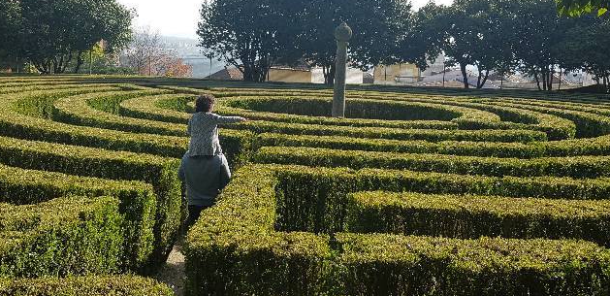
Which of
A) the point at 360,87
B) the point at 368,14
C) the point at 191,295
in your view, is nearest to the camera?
the point at 191,295

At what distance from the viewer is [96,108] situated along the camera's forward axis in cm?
2039

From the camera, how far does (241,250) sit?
17.3ft

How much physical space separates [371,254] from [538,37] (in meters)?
41.9

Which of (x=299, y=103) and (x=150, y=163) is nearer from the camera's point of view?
(x=150, y=163)

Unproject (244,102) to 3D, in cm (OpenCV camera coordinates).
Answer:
(-250, -189, 2234)

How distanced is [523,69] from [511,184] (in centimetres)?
3975

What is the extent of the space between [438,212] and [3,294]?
5.22m

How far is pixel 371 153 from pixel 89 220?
5733 mm

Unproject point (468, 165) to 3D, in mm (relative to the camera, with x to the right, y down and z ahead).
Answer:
(3066, 327, 10394)

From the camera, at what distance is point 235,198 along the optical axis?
23.9ft

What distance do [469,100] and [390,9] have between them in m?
21.9

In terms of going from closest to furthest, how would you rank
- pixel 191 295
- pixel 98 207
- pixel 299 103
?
pixel 191 295 < pixel 98 207 < pixel 299 103

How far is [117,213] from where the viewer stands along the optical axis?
7.51 m

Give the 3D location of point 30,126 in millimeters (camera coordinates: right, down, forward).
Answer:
(-6252, -486, 12028)

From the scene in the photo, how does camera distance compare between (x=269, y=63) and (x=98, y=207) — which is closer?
(x=98, y=207)

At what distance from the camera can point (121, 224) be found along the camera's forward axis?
771cm

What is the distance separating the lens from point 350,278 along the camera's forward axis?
539cm

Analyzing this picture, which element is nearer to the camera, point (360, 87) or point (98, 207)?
point (98, 207)

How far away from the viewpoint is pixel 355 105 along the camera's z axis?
24.7m

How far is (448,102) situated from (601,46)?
65.3ft

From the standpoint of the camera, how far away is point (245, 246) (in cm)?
536

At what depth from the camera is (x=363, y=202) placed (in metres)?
7.52
